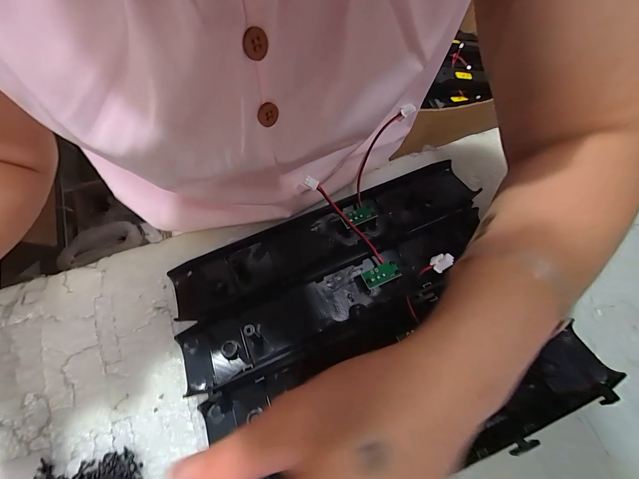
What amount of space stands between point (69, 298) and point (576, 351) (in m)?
0.434

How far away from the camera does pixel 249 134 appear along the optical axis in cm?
14.9

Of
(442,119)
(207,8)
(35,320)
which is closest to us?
(207,8)

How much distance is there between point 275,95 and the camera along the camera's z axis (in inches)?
5.46

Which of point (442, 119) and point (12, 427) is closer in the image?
point (12, 427)

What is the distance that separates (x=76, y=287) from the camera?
24.8cm

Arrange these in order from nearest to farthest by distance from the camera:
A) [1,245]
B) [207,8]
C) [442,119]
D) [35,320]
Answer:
[207,8] < [1,245] < [35,320] < [442,119]

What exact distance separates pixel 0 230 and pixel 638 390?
1.838 feet

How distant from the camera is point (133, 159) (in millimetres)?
148

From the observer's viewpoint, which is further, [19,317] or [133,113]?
[19,317]

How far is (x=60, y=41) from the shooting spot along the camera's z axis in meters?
0.111

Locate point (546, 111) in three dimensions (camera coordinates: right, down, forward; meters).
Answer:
(0.140, -0.078, 0.178)

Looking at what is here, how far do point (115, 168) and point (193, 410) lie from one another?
0.206 metres

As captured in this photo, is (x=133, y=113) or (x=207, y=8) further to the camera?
(x=133, y=113)

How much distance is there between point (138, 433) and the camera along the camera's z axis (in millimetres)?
212

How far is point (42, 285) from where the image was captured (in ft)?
0.829

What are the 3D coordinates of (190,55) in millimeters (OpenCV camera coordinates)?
(-48, -69, 108)

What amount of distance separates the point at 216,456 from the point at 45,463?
0.190 meters

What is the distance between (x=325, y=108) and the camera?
0.156 meters

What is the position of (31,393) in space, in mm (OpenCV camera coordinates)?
(-219, 117, 220)

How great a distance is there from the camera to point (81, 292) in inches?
9.67

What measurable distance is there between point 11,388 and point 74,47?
26.0 cm

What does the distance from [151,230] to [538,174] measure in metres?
1.079
